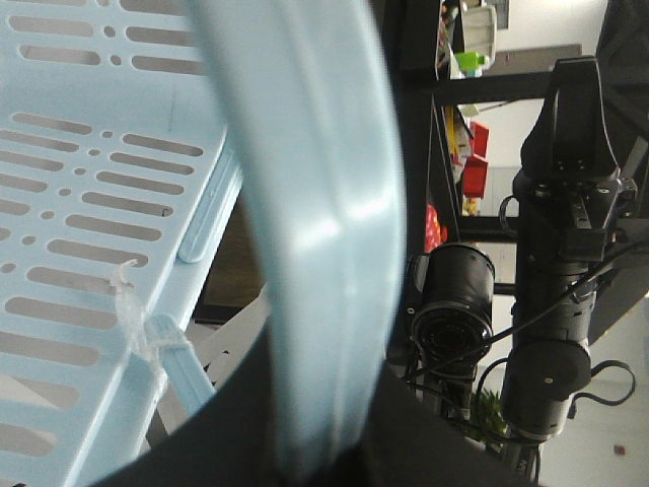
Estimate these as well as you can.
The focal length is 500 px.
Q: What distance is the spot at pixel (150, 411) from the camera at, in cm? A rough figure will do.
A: About 22 centimetres from the camera.
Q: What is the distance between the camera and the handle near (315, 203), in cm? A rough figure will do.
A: Maybe 7 centimetres.
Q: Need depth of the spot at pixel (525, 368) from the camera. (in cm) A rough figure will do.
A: About 38 centimetres.
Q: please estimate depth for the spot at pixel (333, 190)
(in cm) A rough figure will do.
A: The spot at pixel (333, 190) sits about 8 centimetres away.
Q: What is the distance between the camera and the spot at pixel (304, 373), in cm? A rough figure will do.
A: About 8 centimetres.
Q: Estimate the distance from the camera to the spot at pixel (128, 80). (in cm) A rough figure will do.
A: Depth: 31 centimetres.
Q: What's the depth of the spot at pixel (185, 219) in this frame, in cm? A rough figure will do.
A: Estimated at 28 centimetres.
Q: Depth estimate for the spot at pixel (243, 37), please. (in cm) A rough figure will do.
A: That's 6 centimetres.
